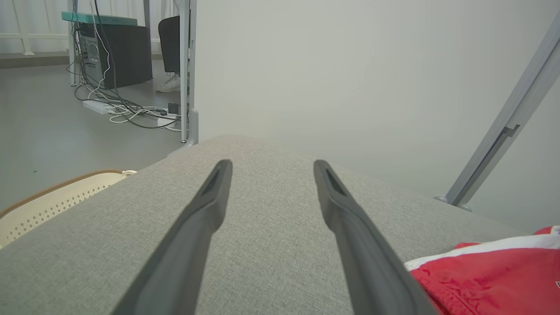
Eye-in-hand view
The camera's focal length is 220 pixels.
1. Tell me the distance from the viewpoint to the garment near (490, 275). (Unit: cm) Answer in a sentence.
The garment near (490, 275) sits 19.9 cm from the camera.
2. Could you tell me how far apart the garment near (490, 275) and the point at (339, 151) really are? (Unit: cm) Answer in a sentence.
The vector from the garment near (490, 275) to the point at (339, 151) has a length of 56.8 cm.
3. Work out how far the point at (47, 120) is from the camera's viewpoint. (Unit: cm) Answer in a sentence.
The point at (47, 120) sits 127.7 cm from the camera.
4. Estimate the camera's range to the point at (52, 154). (Unit: cm) Answer in a sentence.
The z-distance from the camera to the point at (52, 154) is 101.1 cm.
5. Please tell me the depth of the point at (484, 209) as seen from the camera. (Unit: cm) Answer in a sentence.
From where the picture was taken, the point at (484, 209) is about 63.2 cm away.
6. Pick the nearer of the point at (78, 257) and the point at (494, 173). Answer in a sentence.
Between the point at (494, 173) and the point at (78, 257), the nearer to the camera turns out to be the point at (78, 257).
7. How far into the scene is the point at (339, 151), counting from the camera? (Unit: cm) Answer in a sentence.
The camera sees the point at (339, 151) at a depth of 75.4 cm.
8. From this vantage point, how far off is the point at (302, 60)? (Unit: cm) Answer in a sentence.
The point at (302, 60) appears at a camera distance of 69.8 cm.
